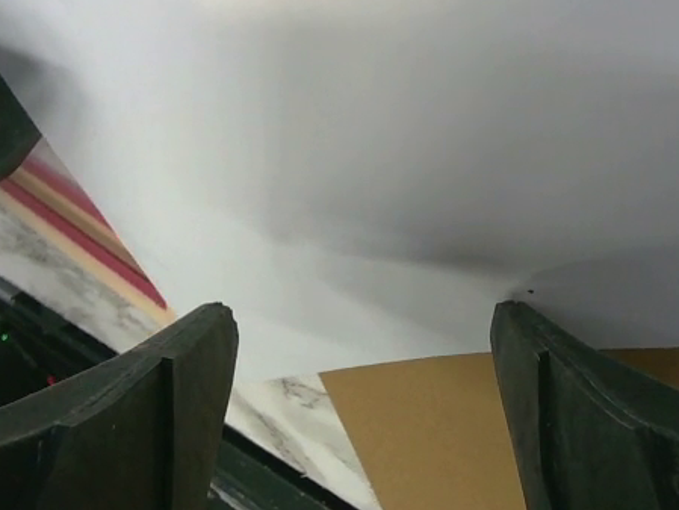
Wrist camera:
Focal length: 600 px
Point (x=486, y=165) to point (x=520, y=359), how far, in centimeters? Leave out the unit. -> 4.3
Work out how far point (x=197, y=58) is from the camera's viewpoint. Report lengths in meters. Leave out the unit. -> 0.169
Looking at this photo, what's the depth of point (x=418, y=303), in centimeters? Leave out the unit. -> 16.9
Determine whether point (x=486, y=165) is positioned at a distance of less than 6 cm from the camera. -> No.
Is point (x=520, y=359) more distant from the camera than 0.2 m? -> No.
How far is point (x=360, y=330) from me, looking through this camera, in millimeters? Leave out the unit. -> 194
